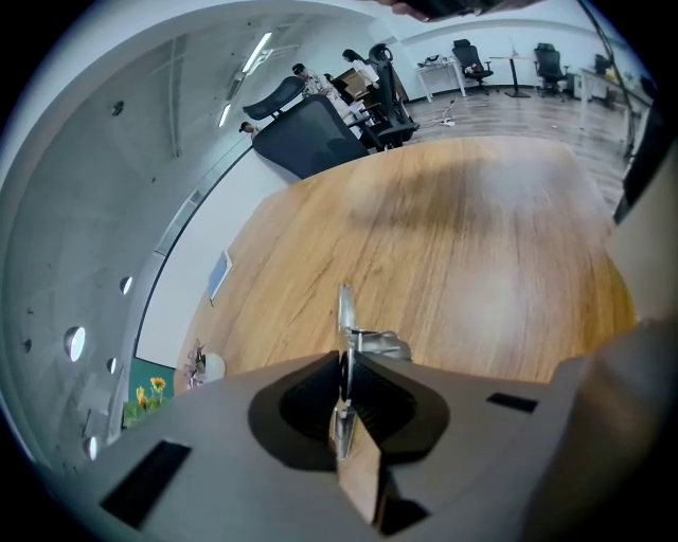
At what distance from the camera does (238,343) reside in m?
0.254

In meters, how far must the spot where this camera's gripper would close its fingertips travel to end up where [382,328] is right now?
0.043

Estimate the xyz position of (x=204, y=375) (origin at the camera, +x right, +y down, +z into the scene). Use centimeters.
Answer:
(-21.8, 16.9, 18.4)

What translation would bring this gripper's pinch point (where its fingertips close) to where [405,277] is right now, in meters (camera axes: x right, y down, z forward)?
(0.057, -0.047, 0.041)

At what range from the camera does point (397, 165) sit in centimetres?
24.6

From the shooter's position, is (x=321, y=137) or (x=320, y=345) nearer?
(x=320, y=345)

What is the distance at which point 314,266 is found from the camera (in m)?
0.236

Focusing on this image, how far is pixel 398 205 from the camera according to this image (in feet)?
0.656

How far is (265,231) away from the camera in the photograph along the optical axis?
44.2cm

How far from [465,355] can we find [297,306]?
0.196m

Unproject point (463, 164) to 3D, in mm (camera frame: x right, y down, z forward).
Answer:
(177, -153, 168)

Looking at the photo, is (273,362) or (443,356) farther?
(273,362)

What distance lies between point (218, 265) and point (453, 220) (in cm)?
74.3

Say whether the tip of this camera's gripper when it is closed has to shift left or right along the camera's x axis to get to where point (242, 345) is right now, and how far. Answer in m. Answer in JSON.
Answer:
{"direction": "left", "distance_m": 0.183}

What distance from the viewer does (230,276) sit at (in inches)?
17.27

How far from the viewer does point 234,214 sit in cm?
62.8

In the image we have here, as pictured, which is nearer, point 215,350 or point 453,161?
point 453,161

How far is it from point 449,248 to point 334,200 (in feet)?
0.769

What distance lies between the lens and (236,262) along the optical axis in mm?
465

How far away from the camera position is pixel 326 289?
0.657ft

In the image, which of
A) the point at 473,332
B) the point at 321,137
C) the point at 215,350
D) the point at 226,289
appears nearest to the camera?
the point at 473,332

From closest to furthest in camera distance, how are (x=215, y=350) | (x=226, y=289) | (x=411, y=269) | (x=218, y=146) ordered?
(x=411, y=269)
(x=215, y=350)
(x=226, y=289)
(x=218, y=146)

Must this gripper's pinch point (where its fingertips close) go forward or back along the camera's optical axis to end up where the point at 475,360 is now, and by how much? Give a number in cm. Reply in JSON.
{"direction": "back", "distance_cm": 2.3}

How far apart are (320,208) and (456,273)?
0.275 meters

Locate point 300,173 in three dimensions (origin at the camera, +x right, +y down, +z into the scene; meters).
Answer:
(-0.199, -0.499, 0.724)

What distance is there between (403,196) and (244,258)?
0.447m

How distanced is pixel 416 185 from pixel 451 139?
0.496ft
